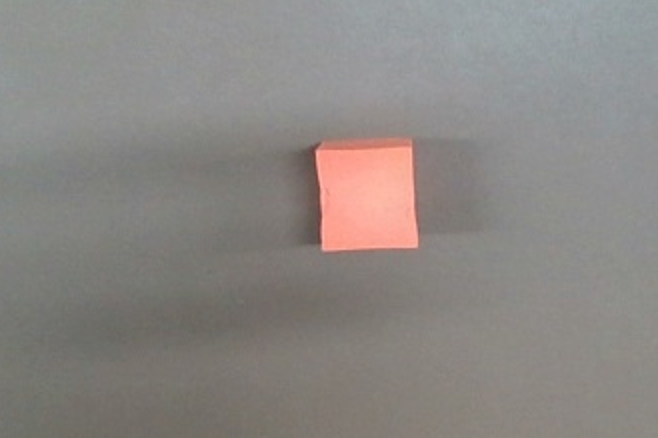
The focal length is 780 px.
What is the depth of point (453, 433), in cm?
57.4
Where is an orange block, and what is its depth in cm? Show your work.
Position in the image: (363, 175)
Endpoints: (363, 140), (371, 248)
Size in the image = √((371 − 363)² + (248 − 140)²) = 108 px
Actual size ≈ 6.6 cm
Depth = focal length × actual size ÷ size in the image = 780 × 6.6 ÷ 108 = 47.7 cm
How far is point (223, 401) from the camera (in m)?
0.568
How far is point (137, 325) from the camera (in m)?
0.552
